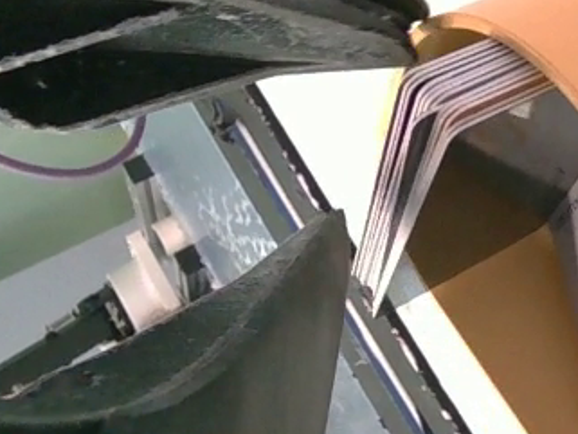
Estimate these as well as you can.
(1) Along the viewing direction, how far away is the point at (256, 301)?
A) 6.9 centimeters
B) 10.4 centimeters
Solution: B
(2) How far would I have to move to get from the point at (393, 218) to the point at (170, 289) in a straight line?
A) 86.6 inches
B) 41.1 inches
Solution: B
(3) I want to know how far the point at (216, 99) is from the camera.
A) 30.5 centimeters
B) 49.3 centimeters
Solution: B
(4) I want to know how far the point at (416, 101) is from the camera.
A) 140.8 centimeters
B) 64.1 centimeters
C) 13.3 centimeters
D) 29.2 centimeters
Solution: C
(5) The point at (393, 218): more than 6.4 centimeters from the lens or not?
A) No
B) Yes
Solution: B
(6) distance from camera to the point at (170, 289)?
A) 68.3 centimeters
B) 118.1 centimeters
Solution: B
